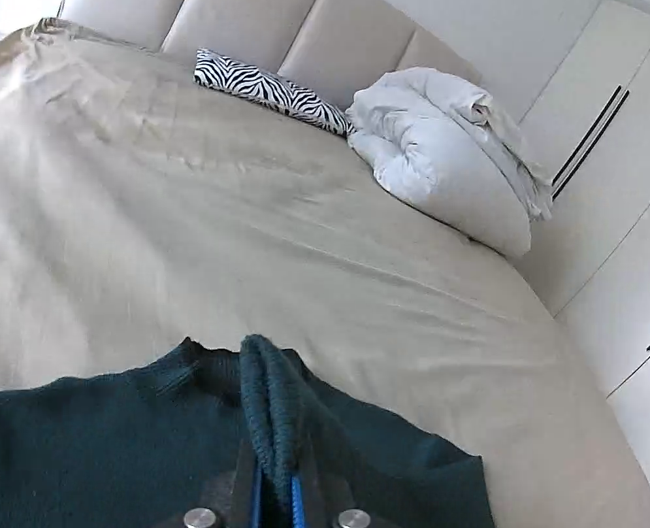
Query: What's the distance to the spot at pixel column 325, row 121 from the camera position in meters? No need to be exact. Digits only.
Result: 1.33
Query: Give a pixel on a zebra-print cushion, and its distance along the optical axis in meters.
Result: column 272, row 91, 1.23 m
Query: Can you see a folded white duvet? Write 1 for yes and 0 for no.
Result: 1
